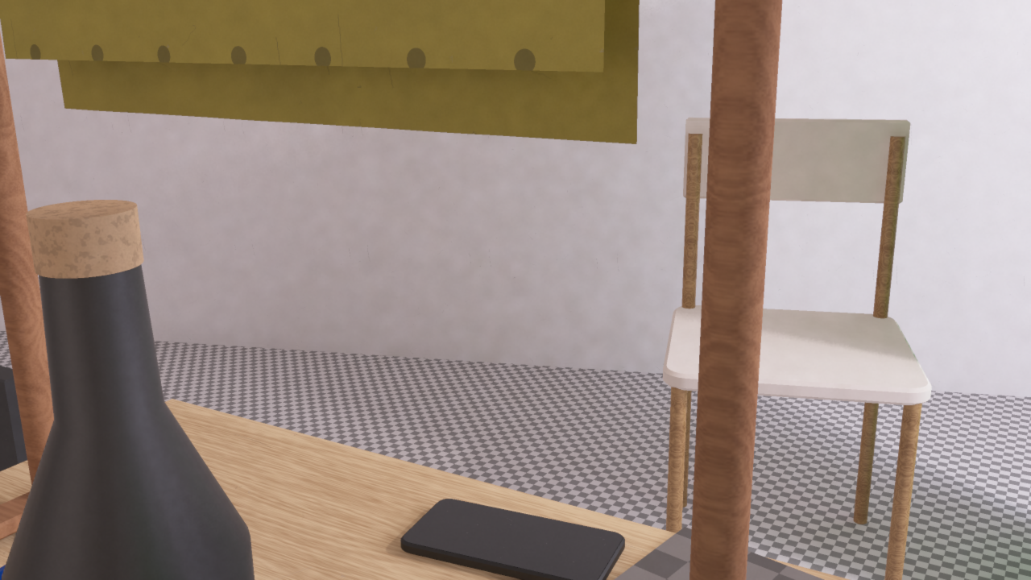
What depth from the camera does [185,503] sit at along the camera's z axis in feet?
0.970

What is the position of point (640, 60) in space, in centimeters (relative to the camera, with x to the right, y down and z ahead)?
(34.9, -63.8, 267.2)

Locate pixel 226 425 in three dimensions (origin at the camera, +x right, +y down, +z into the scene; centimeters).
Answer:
(-26.1, 12.3, 86.8)

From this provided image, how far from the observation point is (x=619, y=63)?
42.2cm

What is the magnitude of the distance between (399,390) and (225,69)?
230.2 centimetres

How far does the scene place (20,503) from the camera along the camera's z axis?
0.701m

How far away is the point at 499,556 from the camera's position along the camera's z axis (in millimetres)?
638

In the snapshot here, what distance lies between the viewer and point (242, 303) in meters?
3.146

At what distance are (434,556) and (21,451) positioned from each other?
5.115ft

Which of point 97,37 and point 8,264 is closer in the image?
point 97,37

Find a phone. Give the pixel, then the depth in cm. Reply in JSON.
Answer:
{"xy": [513, 543], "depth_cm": 65.4}

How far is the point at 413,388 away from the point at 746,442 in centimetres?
244.7

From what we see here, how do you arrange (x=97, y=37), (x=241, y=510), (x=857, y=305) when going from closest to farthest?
1. (x=97, y=37)
2. (x=241, y=510)
3. (x=857, y=305)

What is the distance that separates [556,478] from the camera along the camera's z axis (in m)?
2.262

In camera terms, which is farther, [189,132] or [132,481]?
[189,132]

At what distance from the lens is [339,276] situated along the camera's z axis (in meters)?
3.046

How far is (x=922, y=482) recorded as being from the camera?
2219 mm

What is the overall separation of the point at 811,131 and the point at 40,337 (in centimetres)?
152.7
